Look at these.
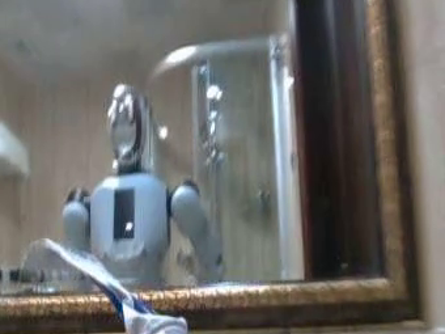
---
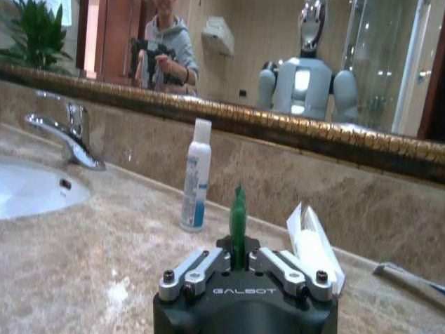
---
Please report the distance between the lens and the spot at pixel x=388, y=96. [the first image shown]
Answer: 684 mm
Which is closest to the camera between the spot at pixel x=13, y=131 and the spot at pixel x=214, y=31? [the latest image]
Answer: The spot at pixel x=13, y=131
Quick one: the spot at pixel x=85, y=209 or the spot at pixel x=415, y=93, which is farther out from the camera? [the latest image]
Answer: The spot at pixel x=415, y=93
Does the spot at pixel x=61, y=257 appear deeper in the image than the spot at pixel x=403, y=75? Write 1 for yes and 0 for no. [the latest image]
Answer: 0
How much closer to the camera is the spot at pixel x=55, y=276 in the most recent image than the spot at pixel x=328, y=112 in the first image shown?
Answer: 1612 mm
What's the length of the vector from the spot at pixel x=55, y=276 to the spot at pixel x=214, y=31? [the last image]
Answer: 2508 mm
